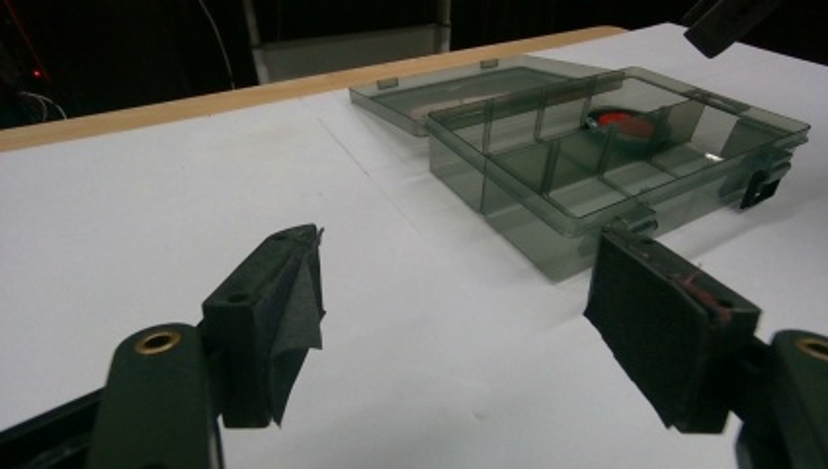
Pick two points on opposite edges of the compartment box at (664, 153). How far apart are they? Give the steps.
True size ~ 20.9 cm
Edge pixels: (467, 203), (793, 121)
Apparent size = sqrt((793 - 467)**2 + (203 - 121)**2) = 336 px
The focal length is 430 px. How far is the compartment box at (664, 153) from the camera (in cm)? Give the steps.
Distance from the camera = focal length * true size / apparent size = 430 * 20.9 / 336 = 26.7 cm
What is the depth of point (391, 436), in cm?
15.3
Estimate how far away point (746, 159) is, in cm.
23.2
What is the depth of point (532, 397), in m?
0.165
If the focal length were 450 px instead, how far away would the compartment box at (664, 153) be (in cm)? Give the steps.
Distance from the camera = focal length * true size / apparent size = 450 * 20.9 / 336 = 28.0 cm
